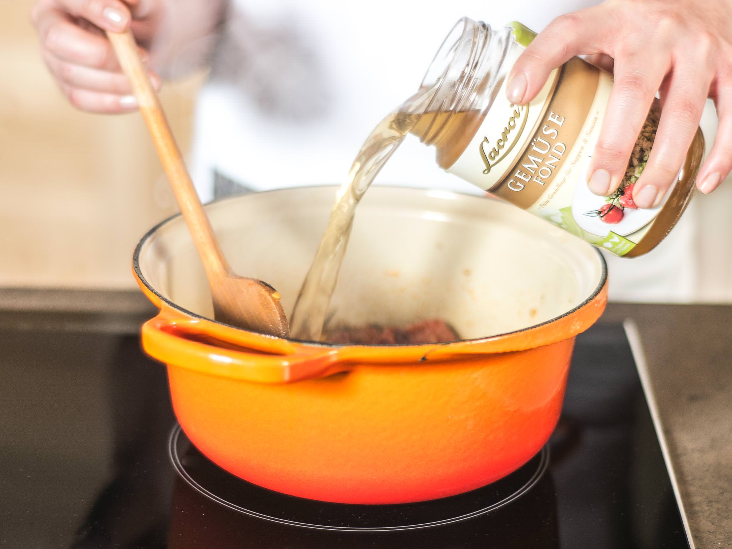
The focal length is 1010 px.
For the wooden spoon @ [219, 273] and the orange cast iron pot @ [361, 398], which is farther from the camera?
wooden spoon
Teleop here, how wide is the glass jar @ [539, 139] so I can set the jaws, in inches?
3.2
Any idea how far the glass jar @ [539, 139] is from the orange cast iron pot @ [361, 398], in inches?
6.2
